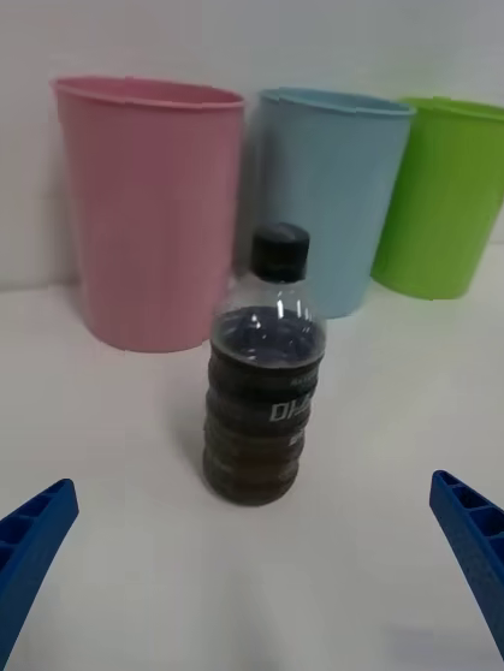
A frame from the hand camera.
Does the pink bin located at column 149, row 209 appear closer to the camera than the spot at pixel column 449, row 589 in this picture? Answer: No.
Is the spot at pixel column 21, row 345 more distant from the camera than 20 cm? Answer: Yes.
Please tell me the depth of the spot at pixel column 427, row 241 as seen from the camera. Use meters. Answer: About 0.588 m.
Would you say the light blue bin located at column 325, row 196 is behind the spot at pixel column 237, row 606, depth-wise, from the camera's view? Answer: Yes.
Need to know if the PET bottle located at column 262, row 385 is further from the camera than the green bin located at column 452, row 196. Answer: No.
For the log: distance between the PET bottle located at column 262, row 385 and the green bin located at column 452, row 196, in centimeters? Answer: About 41.9 cm.
